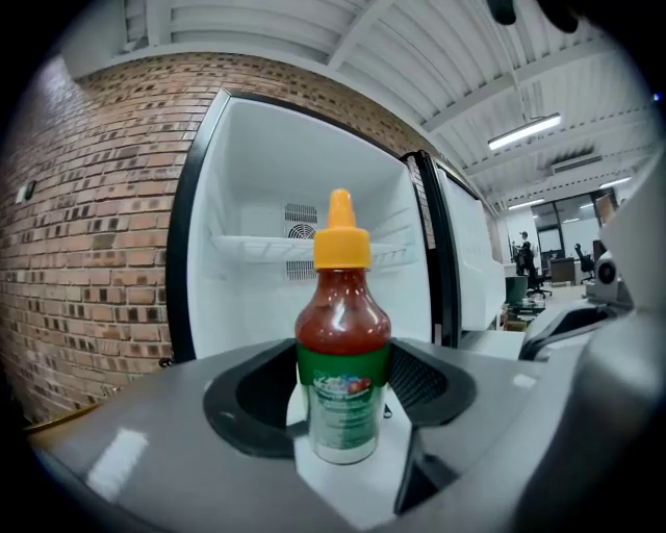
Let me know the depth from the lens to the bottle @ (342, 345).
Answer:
It's 7.8 centimetres away.
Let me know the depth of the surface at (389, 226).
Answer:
It's 37.5 centimetres away.
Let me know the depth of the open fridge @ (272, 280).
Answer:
It's 33.6 centimetres away.
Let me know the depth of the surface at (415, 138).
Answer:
It's 128.8 centimetres away.
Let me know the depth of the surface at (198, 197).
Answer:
It's 11.4 centimetres away.
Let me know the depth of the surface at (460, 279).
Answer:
It's 27.5 centimetres away.
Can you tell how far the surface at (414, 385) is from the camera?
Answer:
I'd estimate 7.2 centimetres.
